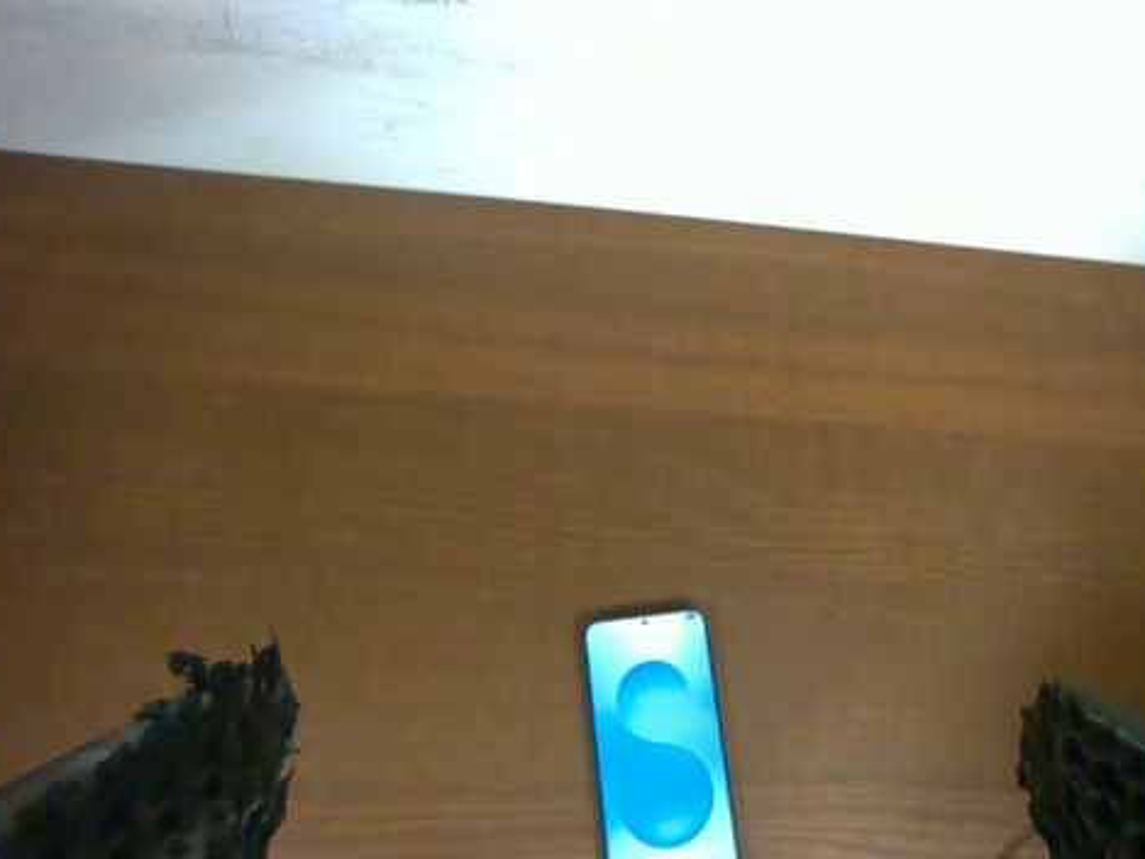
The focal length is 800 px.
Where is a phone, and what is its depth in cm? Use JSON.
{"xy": [667, 816], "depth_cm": 44.8}
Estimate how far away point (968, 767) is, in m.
0.48
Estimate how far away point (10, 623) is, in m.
0.44
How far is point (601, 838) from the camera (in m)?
0.45
